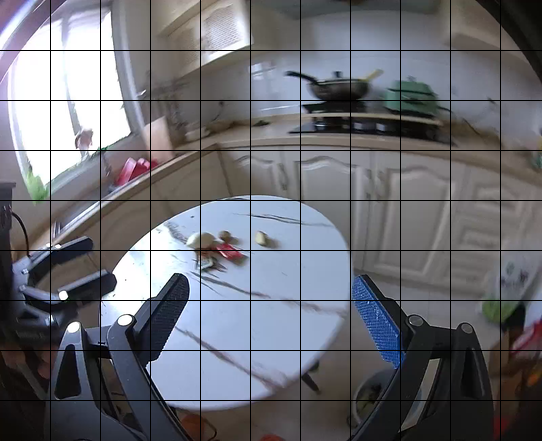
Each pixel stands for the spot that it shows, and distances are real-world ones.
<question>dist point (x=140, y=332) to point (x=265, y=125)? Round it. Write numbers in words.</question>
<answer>One hundred thirty-nine centimetres.</answer>
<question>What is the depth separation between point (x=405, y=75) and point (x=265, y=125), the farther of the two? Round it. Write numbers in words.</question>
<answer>Forty-eight centimetres.</answer>
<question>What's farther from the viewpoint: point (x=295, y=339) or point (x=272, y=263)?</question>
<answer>Point (x=272, y=263).</answer>
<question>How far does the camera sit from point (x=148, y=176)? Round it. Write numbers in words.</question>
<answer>Eighty-three centimetres.</answer>
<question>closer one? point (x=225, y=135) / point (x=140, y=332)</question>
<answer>Point (x=140, y=332).</answer>
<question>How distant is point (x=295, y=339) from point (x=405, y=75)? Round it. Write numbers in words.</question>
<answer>One hundred thirty-seven centimetres.</answer>
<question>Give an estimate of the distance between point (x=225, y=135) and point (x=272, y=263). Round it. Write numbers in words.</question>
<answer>One hundred thirteen centimetres.</answer>
